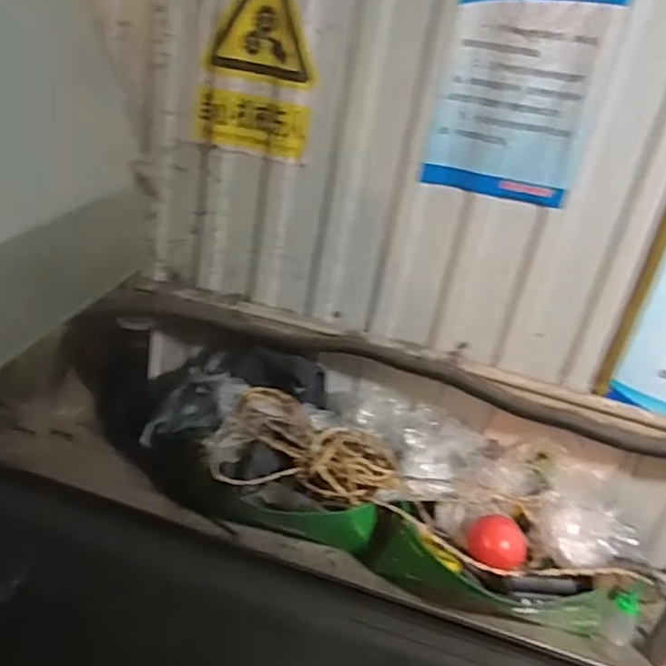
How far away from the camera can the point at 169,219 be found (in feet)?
3.352

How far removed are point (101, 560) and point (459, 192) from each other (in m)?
0.773

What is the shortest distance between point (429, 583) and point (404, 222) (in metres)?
0.544

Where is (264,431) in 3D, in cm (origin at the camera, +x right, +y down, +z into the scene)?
(-10.8, 14.7, 96.6)

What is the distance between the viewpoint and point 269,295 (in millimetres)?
1054

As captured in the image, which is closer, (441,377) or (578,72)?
(578,72)

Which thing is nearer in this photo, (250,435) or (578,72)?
(578,72)

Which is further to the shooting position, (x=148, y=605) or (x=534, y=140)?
(x=148, y=605)

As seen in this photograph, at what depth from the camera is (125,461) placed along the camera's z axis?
1202mm

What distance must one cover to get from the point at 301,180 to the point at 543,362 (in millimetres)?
464

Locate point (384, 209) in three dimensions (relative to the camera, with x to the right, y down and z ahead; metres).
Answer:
(0.074, -0.189, 0.955)

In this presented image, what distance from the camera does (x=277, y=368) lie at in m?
1.044

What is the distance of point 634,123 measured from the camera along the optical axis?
2.757ft

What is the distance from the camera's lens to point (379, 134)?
90.1 cm

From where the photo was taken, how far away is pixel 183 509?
104.1 centimetres

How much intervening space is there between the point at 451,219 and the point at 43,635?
0.842m

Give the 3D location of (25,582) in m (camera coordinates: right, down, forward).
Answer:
(-0.440, 0.353, 0.885)

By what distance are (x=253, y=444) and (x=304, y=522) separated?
152 millimetres

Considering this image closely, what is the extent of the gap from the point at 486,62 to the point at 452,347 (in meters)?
0.429

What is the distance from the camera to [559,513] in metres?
0.978

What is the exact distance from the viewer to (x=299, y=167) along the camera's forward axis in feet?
3.129
